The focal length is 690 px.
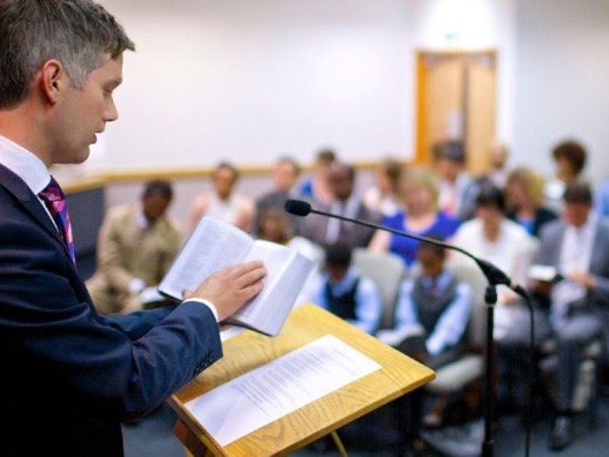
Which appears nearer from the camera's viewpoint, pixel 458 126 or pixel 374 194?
pixel 374 194

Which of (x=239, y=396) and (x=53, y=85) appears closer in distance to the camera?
(x=53, y=85)

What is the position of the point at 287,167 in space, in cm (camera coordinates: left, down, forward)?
(13, -48, 547)

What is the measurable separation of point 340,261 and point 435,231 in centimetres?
106

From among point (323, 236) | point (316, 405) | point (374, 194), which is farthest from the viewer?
point (374, 194)

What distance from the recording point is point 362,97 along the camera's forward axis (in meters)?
7.84

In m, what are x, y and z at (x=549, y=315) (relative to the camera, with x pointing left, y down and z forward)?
(-1.20, 0.43, 3.41)

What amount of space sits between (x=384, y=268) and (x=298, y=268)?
2.21 metres

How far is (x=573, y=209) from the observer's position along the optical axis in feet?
11.6

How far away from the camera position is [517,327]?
3.31m

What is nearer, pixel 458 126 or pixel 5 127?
pixel 5 127

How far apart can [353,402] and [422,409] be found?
2.08 m

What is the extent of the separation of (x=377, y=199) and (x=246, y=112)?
2.26 meters

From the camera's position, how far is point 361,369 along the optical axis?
121cm

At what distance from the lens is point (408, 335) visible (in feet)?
9.62

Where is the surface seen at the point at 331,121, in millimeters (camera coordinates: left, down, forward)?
(-300, -1183, 7632)

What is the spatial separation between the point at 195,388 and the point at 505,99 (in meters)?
6.71

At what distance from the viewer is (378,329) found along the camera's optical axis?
3.22 meters

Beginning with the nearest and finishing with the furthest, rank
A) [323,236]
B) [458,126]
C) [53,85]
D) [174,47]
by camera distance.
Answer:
[53,85]
[323,236]
[174,47]
[458,126]

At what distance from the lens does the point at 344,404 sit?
1114 mm

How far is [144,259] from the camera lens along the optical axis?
382 cm

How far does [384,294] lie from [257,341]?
79.5 inches

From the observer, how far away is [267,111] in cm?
719
